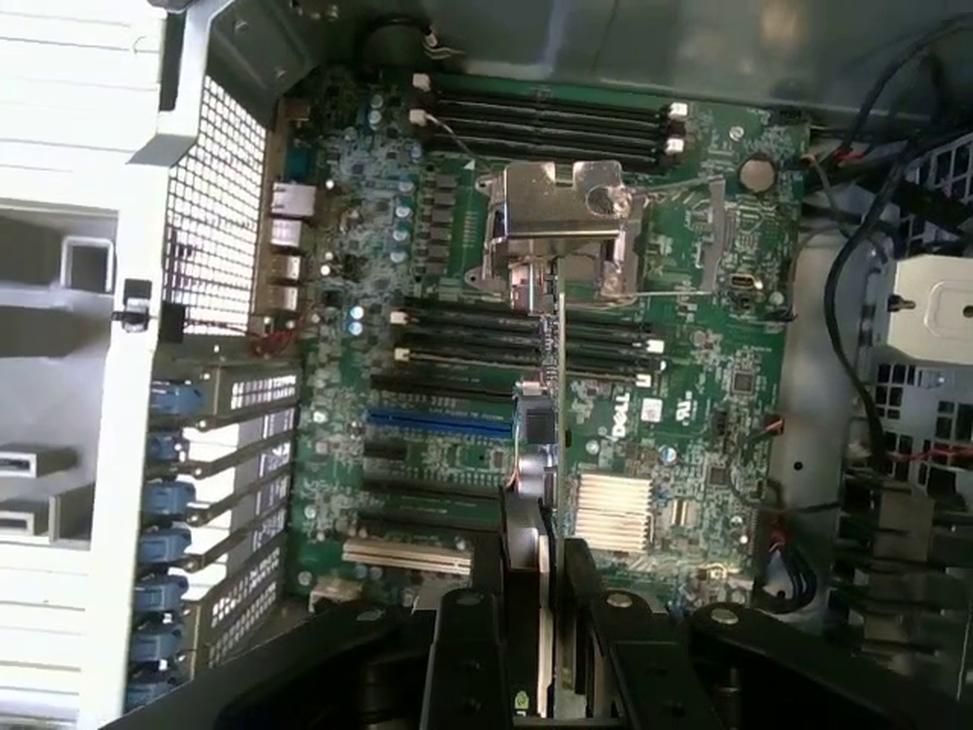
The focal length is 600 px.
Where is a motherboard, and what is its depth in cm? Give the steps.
Position in the image: (417, 350)
Edges: (301, 333), (780, 359)
Size in the image = √((780 - 301)² + (359 - 333)²) = 480 px
Physical size ≈ 28.4 cm
Depth = focal length × physical size / size in the image = 600 × 28.4 / 480 = 35.5 cm
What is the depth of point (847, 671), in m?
0.084
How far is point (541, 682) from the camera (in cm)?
12.7
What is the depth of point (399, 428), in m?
0.358
